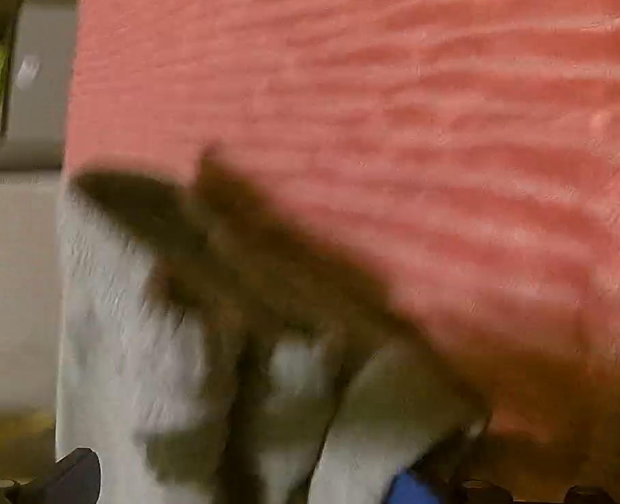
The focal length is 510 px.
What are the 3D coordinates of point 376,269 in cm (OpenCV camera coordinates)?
(2.3, 0.6, 17.5)

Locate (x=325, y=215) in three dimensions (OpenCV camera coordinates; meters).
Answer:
(0.006, -0.014, 0.197)

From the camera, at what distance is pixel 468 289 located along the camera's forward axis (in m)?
0.14

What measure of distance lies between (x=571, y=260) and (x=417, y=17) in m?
0.09

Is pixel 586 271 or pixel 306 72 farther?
pixel 306 72

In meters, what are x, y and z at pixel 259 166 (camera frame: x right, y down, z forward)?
(-0.022, -0.039, 0.232)

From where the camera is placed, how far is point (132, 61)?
1.238 feet

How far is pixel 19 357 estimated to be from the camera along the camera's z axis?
77.80 inches

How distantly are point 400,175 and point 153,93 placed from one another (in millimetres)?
236

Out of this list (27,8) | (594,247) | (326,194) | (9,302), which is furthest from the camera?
(9,302)

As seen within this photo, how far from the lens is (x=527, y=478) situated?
125 millimetres

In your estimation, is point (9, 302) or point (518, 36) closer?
point (518, 36)

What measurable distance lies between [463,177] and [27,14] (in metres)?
1.58

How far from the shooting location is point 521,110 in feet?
0.42

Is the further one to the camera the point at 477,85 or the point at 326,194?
the point at 326,194

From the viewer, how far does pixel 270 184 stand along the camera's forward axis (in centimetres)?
22.5

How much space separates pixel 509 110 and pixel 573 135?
2.1cm

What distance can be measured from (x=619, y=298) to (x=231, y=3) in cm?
22.6

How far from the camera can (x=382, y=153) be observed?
17.2cm

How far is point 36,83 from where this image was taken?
133.8 cm

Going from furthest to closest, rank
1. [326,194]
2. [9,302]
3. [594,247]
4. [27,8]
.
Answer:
[9,302]
[27,8]
[326,194]
[594,247]

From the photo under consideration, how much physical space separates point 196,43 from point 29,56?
1361mm

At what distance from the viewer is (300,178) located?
0.21 m
